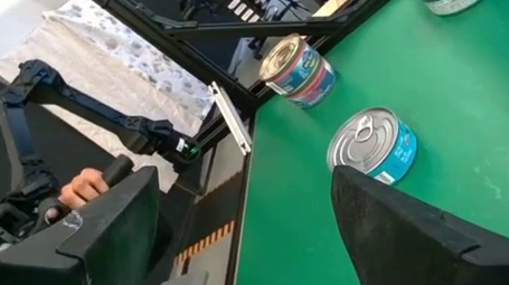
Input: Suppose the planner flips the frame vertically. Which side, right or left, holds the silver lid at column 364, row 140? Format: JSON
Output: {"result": "right"}
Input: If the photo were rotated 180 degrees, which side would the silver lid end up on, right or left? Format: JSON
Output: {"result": "left"}
